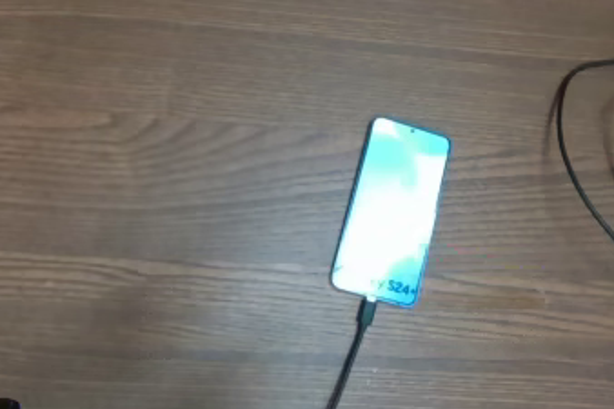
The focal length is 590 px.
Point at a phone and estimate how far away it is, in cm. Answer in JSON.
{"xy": [378, 266], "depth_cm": 50.4}
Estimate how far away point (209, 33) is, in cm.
52.6
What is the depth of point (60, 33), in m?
0.51
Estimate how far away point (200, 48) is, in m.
0.52
